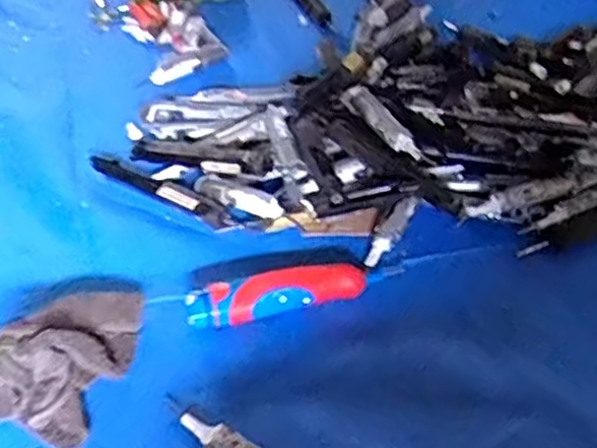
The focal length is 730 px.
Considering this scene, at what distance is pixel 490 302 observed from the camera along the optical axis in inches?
21.06

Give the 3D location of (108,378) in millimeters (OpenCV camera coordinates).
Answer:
(-126, 102, 492)

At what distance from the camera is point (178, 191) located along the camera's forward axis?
61.2 cm

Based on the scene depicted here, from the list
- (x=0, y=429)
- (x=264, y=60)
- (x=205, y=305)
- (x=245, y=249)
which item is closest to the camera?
(x=0, y=429)

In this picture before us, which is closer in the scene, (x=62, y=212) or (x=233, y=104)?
(x=62, y=212)

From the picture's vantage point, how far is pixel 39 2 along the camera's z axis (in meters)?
0.88

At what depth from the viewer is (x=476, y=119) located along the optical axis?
60.5 cm

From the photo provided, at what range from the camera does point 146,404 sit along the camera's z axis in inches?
18.87

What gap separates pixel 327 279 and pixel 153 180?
0.19 metres

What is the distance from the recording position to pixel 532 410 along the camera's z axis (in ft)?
1.53

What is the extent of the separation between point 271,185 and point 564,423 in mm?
278

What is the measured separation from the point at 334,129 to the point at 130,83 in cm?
24.6

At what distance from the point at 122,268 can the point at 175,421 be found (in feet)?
0.48

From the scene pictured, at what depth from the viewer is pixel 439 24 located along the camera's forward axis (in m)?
0.84

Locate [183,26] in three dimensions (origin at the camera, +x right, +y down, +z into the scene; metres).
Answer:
(-0.126, -0.217, 0.810)

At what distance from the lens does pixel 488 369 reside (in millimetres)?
493

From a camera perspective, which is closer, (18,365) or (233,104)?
(18,365)

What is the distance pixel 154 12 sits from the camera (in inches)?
33.09

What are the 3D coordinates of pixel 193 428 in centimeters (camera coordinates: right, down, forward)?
(-6.6, 12.8, 46.4)

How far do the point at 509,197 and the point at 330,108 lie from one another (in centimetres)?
16.7

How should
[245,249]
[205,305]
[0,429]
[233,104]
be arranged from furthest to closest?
[233,104]
[245,249]
[205,305]
[0,429]

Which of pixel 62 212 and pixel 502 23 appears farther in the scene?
pixel 502 23

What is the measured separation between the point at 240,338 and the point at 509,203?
242 mm
